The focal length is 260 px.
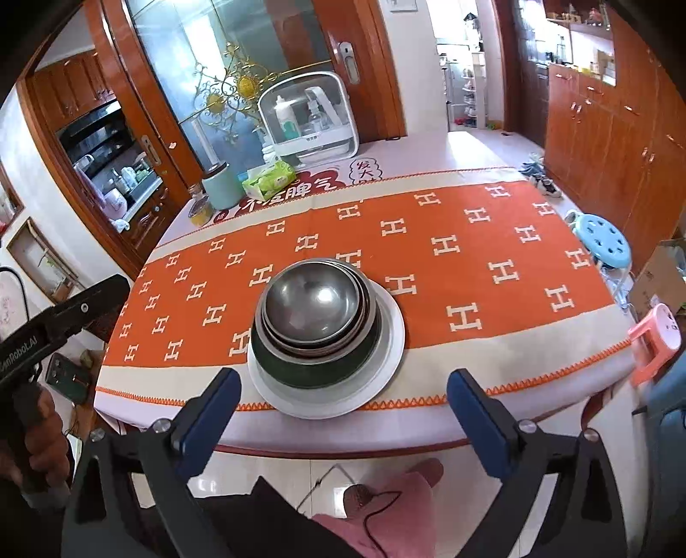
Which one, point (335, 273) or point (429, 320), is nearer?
point (335, 273)

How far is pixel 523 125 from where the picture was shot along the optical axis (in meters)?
2.111

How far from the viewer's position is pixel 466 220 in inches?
17.80

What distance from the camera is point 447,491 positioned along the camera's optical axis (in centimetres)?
70.6

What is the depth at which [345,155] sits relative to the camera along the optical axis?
2.391 feet

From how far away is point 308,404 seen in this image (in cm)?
29.8

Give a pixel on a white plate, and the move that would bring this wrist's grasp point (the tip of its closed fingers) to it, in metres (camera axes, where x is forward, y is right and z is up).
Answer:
(392,356), offset (0.184, 0.059, -0.038)

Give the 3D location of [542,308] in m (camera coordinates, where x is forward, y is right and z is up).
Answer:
(0.307, 0.294, -0.019)

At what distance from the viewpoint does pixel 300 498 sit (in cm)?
81.7

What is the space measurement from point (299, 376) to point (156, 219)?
187.9cm

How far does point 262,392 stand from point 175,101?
3.368 ft

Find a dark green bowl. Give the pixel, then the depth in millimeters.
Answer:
(317, 368), 286 millimeters

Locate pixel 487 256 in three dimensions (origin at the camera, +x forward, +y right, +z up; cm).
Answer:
(39.0, 24.1, 6.7)

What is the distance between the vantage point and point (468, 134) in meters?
0.717

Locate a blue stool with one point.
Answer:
(603, 236)

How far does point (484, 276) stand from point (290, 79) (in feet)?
2.398

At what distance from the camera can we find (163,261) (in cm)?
65.8

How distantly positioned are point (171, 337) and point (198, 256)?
24.3 centimetres

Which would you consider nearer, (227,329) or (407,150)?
(227,329)

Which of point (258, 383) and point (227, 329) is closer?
point (258, 383)
